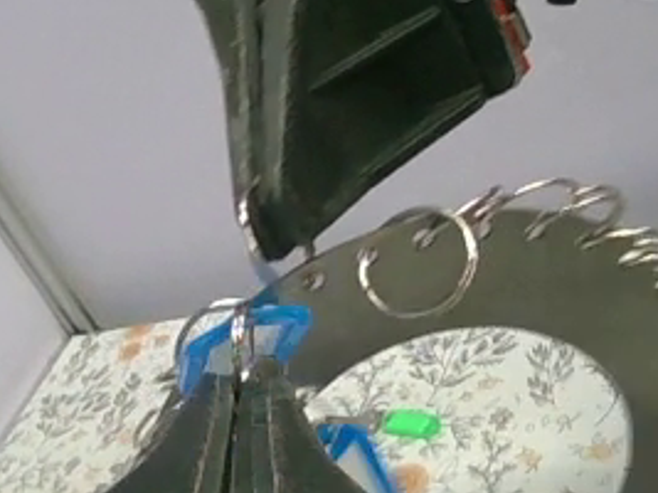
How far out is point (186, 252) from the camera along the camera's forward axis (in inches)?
39.87

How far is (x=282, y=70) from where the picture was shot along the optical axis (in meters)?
0.190

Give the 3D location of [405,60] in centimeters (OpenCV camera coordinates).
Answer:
(1.7, -4.3, 22.6)

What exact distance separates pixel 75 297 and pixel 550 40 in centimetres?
60.7

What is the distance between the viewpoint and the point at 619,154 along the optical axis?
82.4 centimetres

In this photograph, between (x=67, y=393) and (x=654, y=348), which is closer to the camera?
(x=654, y=348)

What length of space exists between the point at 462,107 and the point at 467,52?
0.047ft

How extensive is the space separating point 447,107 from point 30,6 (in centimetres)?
74.3

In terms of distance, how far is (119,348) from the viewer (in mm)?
1008

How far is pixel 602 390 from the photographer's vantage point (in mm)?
684

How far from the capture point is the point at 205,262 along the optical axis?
101.6 centimetres

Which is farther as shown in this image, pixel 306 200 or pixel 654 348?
pixel 306 200

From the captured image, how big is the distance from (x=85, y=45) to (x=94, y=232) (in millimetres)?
225

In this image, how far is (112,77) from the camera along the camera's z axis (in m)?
0.905

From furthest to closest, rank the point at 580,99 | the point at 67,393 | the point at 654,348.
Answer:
the point at 67,393, the point at 580,99, the point at 654,348

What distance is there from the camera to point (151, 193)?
3.207ft

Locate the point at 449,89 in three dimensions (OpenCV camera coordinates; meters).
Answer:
(0.028, -0.037, 0.231)

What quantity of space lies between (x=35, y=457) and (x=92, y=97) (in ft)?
1.161

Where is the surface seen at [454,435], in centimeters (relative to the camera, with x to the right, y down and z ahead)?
(9.1, 13.8, 70.4)

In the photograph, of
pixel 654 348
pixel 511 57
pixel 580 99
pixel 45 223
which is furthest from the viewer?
pixel 45 223

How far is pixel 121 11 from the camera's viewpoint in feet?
2.816

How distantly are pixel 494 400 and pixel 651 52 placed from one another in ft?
0.975
